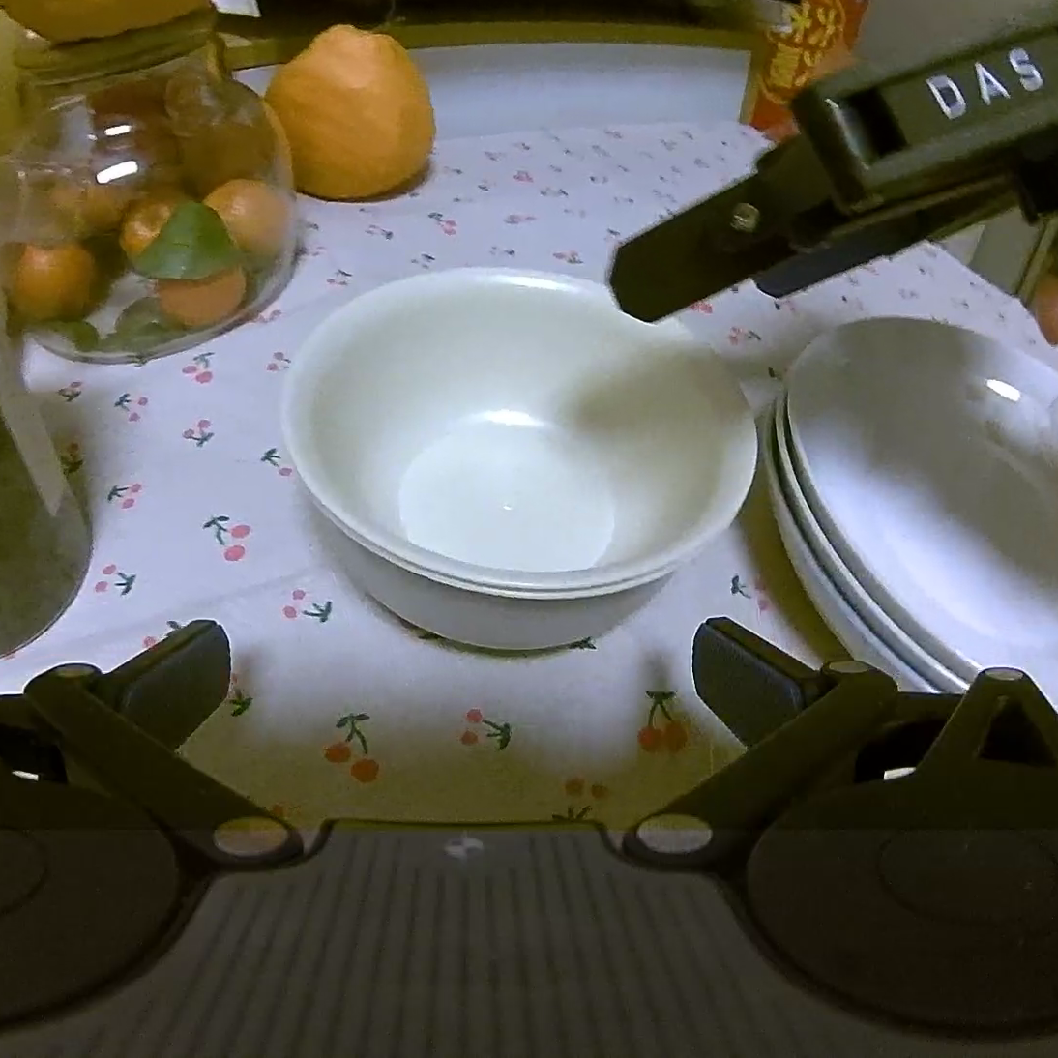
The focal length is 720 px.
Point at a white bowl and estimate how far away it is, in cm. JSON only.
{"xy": [502, 435], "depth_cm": 23.1}
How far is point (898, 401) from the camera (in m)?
0.222
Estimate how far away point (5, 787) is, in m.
0.059
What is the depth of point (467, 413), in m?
0.231
